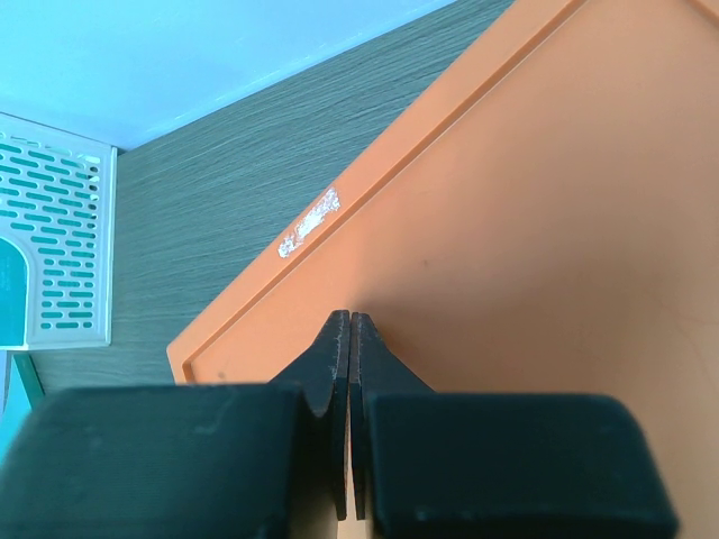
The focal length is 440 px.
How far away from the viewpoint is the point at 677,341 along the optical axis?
11.4 cm

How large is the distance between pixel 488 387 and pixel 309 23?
299 millimetres

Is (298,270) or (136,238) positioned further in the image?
(136,238)

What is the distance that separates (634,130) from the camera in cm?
12.6

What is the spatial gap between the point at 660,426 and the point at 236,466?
12.0cm

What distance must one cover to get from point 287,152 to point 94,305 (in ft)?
1.08

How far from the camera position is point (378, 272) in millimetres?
170

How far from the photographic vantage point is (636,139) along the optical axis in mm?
125

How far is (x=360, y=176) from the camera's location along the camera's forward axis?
177mm

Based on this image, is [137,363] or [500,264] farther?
[137,363]

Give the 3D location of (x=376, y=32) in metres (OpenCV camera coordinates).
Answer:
(0.011, -0.164, 0.303)

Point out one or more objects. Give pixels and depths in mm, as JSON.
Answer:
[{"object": "orange box", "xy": [539, 225], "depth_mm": 140}]

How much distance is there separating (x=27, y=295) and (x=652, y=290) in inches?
22.34

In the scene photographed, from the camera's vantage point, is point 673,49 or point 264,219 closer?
point 673,49

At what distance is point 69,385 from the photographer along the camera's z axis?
56.0 cm

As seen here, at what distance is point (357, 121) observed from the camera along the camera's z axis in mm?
309

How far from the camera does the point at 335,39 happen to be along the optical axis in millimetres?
323

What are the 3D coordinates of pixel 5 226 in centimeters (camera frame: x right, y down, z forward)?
(-37.8, -4.6, 46.2)
